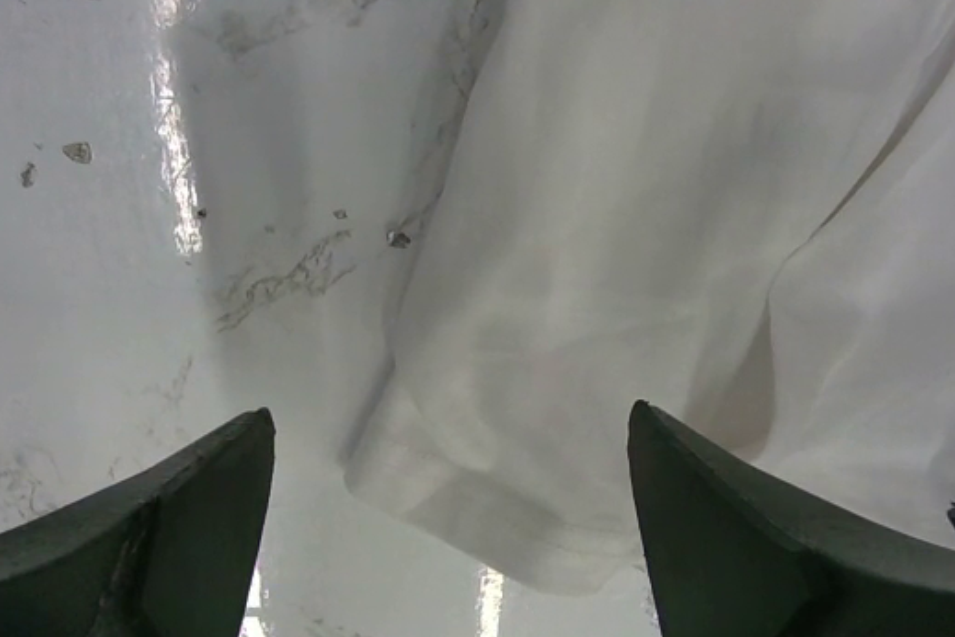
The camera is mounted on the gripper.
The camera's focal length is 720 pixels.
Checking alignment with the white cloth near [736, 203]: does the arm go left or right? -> right
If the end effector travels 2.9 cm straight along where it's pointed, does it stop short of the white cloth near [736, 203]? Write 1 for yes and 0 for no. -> 1
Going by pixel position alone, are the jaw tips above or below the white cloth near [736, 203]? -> below
